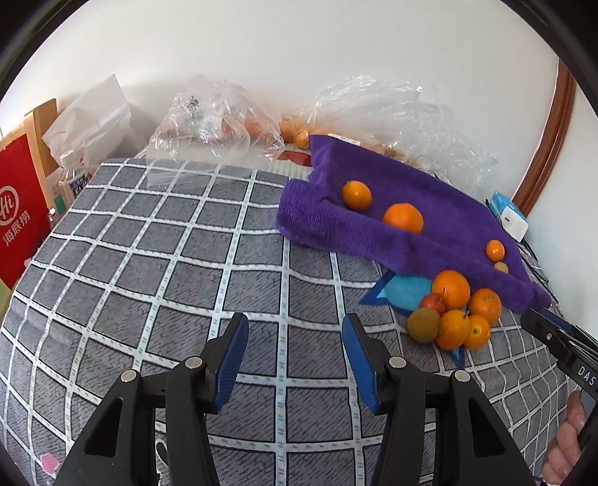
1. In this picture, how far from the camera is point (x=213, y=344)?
8 cm
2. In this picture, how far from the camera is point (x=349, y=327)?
10 cm
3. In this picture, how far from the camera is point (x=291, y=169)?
30 cm
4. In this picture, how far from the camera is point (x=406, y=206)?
20 cm
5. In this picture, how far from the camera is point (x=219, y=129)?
26 cm
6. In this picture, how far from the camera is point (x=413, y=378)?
6 cm
